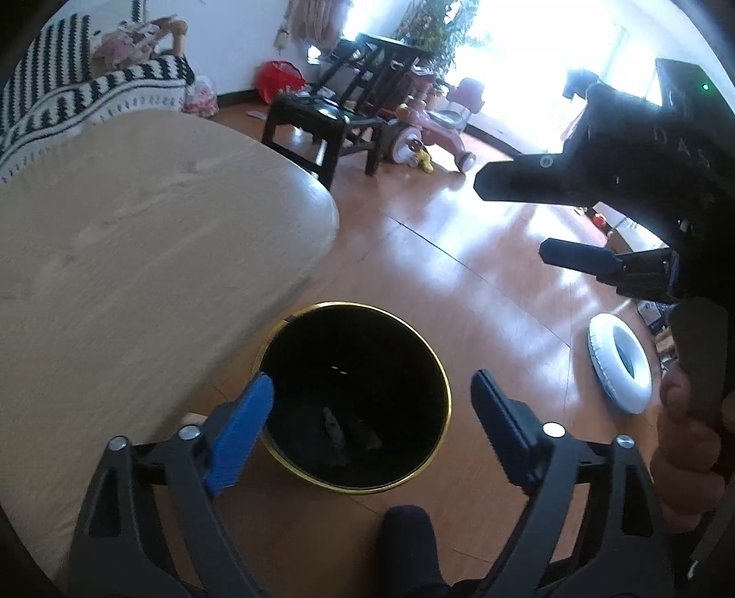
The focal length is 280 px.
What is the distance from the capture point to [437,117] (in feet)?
4.22

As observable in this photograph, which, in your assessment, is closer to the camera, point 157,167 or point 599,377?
point 157,167

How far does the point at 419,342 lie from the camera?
1.262 feet

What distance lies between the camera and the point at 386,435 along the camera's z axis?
465mm

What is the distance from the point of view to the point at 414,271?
0.88 m

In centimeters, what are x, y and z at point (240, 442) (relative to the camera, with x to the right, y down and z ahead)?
(-4.2, 4.7, 7.7)

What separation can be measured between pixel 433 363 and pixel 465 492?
14.84 inches

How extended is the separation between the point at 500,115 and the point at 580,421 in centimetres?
296.6

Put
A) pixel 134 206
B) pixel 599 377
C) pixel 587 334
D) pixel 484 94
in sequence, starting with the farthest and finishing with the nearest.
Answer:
pixel 484 94
pixel 587 334
pixel 599 377
pixel 134 206

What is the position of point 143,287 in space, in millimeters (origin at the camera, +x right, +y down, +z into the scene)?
(-126, -6, 120)

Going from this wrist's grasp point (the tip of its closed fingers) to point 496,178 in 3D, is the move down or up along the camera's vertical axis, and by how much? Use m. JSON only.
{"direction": "up", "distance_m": 0.085}

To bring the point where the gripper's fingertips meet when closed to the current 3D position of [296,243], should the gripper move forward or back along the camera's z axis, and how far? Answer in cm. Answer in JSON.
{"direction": "forward", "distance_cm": 4.1}

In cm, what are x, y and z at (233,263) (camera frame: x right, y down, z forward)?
(-7.8, -2.0, 14.8)

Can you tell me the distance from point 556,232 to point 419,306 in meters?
1.47

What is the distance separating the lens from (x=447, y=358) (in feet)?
2.31

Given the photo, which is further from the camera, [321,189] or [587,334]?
[587,334]

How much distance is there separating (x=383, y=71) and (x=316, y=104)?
34.0 centimetres

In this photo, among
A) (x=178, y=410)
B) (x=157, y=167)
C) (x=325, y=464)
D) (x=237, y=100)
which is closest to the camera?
(x=178, y=410)

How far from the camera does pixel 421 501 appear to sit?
1.505ft

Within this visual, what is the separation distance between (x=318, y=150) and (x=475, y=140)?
2099mm

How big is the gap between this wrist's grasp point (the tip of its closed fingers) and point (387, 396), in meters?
0.37

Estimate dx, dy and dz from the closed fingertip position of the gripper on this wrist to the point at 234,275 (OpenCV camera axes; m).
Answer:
(-0.074, -0.047, 0.013)

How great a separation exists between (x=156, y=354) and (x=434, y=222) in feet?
3.64

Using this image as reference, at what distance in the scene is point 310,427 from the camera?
0.46m

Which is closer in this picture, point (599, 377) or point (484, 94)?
point (599, 377)

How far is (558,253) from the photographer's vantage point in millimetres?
154

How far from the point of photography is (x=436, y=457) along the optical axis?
1.733 ft
